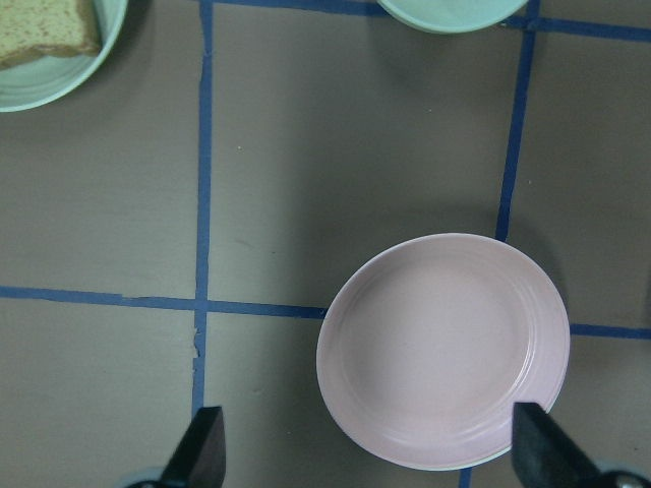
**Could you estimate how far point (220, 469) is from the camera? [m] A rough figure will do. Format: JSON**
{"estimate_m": 0.14}

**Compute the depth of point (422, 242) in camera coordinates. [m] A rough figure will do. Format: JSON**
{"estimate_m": 0.38}

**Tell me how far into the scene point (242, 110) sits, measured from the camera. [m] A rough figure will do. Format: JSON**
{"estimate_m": 0.38}

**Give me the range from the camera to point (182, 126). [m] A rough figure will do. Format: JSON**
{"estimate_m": 0.38}

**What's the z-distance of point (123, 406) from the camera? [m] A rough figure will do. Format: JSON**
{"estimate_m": 0.42}

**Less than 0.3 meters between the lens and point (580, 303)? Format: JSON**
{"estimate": false}

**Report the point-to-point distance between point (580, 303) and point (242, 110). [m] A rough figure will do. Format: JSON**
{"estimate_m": 0.34}

